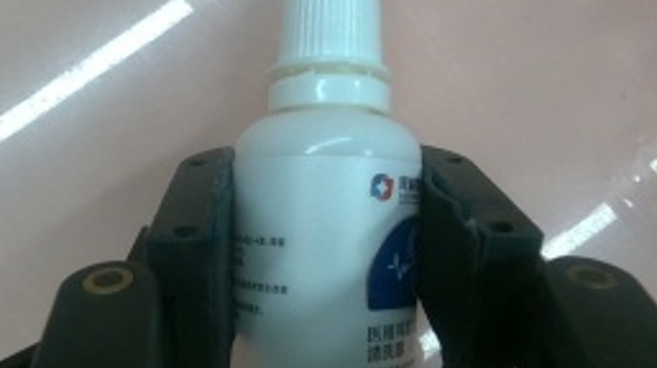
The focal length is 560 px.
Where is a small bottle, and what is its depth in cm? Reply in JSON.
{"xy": [325, 157], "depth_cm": 8.2}
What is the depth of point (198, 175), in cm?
9.1
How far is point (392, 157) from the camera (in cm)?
8.6
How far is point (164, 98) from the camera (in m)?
0.107
